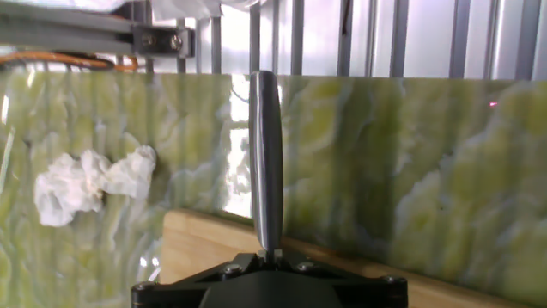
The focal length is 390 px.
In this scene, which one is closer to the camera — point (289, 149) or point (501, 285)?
point (501, 285)

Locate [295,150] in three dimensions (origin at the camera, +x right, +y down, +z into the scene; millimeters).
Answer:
(19, -3, 326)

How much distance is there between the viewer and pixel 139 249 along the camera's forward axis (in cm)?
42.3

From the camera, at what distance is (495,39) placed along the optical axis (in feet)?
0.828

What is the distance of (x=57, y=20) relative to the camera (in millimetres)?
280

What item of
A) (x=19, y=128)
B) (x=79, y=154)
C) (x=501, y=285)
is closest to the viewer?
(x=501, y=285)

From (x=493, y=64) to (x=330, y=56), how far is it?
11.2 cm

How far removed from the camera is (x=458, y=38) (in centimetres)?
26.2

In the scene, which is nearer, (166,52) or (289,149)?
(289,149)

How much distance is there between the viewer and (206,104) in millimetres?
360

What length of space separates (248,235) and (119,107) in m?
0.196

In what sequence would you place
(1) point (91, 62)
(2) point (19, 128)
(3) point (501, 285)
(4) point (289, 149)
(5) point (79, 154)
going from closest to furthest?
(3) point (501, 285), (4) point (289, 149), (1) point (91, 62), (5) point (79, 154), (2) point (19, 128)

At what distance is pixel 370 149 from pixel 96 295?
1.215 ft

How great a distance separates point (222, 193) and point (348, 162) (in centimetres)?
12.5

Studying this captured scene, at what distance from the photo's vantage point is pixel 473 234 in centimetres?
27.4

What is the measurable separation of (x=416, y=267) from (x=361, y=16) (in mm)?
193

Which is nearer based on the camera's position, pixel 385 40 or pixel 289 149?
pixel 385 40

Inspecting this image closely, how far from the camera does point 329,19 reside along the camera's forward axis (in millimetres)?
299

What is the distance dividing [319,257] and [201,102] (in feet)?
0.572

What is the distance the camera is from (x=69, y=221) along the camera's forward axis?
0.458m

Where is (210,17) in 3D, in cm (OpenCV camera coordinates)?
(-5.6, -12.1, 34.7)

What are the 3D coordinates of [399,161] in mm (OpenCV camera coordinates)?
(94, 5, 289)

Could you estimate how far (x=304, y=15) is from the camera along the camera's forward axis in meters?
0.308
